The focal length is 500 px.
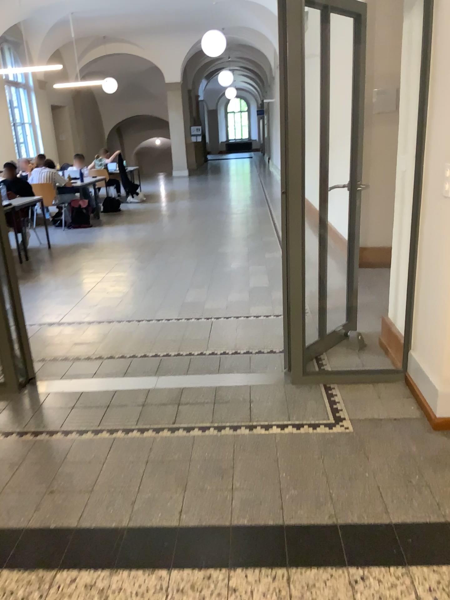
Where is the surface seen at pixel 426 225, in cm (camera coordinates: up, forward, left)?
(35, 254, -103)

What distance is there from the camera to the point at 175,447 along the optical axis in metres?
2.40

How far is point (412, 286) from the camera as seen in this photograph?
279 centimetres

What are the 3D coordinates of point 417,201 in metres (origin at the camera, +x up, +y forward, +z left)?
(0.49, 2.66, -1.03)

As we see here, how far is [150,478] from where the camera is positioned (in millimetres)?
2193

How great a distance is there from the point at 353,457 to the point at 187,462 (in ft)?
2.48

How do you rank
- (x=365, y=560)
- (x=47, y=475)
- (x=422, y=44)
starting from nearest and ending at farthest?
1. (x=365, y=560)
2. (x=47, y=475)
3. (x=422, y=44)

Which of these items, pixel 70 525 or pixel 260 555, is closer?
pixel 260 555

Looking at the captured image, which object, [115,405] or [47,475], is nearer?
[47,475]

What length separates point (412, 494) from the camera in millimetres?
2010

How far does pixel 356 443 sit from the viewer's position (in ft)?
7.72

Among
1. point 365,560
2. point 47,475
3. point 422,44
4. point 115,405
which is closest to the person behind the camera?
point 365,560

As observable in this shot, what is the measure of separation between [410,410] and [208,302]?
220cm

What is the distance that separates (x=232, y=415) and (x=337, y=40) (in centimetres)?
250

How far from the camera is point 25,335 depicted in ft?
10.6

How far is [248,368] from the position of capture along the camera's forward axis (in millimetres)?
3172

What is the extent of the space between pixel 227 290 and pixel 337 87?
200 cm

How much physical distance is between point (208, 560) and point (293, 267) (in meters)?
1.53

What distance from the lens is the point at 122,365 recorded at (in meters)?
3.32

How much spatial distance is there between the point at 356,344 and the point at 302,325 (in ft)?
1.96

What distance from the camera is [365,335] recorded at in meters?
3.46

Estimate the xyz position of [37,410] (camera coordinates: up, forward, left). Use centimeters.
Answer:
(-65, 279, 104)
